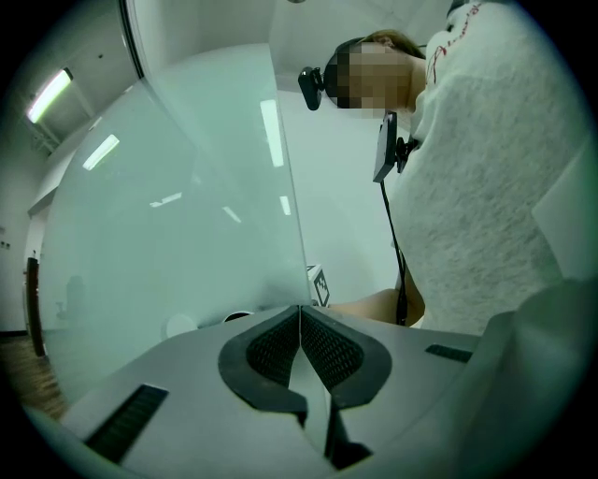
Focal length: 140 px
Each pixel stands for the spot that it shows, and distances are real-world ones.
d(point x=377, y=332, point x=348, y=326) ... 1.7 centimeters.
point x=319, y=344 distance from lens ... 8.1 centimeters.
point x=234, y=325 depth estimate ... 7.4 centimeters.
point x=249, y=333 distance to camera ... 6.6 centimeters.
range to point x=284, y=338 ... 8.4 centimeters.
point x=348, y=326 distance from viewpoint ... 7.1 centimeters.
